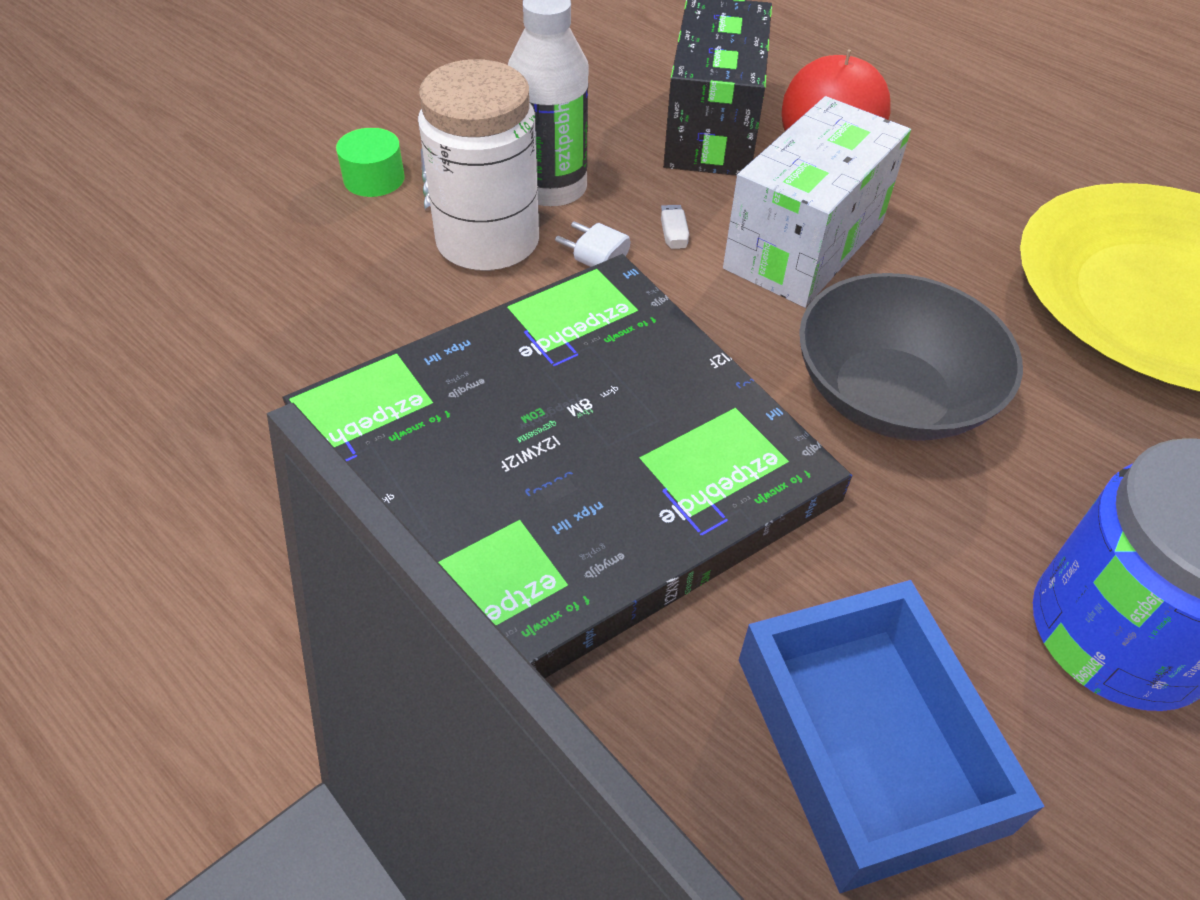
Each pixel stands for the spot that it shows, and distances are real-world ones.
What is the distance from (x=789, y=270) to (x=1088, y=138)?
0.329m

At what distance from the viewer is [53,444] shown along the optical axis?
539 millimetres

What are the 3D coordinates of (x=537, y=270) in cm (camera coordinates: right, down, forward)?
(-4.2, -12.1, 64.1)

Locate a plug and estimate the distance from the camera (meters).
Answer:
[674, 226], 0.657 meters

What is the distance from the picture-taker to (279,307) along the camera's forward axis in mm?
614

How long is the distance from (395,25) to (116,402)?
461 mm

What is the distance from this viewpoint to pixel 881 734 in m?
0.438

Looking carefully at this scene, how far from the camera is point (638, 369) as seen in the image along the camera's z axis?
551mm

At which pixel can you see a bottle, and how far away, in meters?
[555,99], 0.621 meters

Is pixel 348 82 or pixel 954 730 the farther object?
pixel 348 82

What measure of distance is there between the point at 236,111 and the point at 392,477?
421 mm

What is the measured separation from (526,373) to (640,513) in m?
0.116

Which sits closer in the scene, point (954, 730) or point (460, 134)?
point (954, 730)

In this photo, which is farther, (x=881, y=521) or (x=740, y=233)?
(x=740, y=233)

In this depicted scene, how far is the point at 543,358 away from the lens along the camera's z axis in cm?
55.5

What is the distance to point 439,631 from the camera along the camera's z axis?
22.7 centimetres

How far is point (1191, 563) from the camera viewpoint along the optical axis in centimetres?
37.8

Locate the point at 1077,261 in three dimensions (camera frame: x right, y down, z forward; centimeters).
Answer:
(32.5, -12.8, 65.0)

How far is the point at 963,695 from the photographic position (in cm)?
41.6
